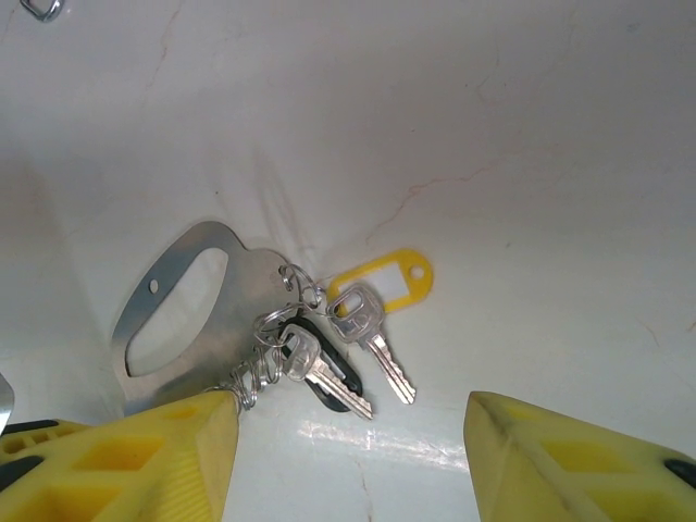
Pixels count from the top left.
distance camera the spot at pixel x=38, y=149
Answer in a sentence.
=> From where the picture was taken, the spot at pixel x=38, y=149 is about 0.285m away.
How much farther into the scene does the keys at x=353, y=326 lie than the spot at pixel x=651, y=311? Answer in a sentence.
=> The depth of the keys at x=353, y=326 minus the depth of the spot at pixel x=651, y=311 comes out to 0.047m.
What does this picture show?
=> It shows a set of keys attached to rings and a yellow tag, lying on a pale surface next to a metal plate, with a yellow gripper open in front of them.
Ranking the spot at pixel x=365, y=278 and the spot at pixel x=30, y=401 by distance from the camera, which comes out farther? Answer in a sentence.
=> From the camera's viewpoint, the farther of the spot at pixel x=365, y=278 and the spot at pixel x=30, y=401 is the spot at pixel x=30, y=401.
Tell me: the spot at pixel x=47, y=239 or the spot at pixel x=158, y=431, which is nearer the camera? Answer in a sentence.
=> Comparing the spot at pixel x=47, y=239 and the spot at pixel x=158, y=431, the smaller distance from the camera belongs to the spot at pixel x=158, y=431.
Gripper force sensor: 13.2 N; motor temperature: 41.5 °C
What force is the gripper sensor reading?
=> The gripper force sensor reads 13.2 N.
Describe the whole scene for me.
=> A bunch of keys with a yellow tag, a black fob-like piece and a metal coil lies on a pale, scuffed surface beside a flat metal plate with a long cutout. Two yellow gripper fingers reach in from the bottom corners. Small parts of other shiny metal things show at the left and top left edges.
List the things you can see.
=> Two silver keys, a yellow key tag, metal rings and a coil, a black fob-like piece, a flat metal plate with a cutout, and two yellow gripper fingers.
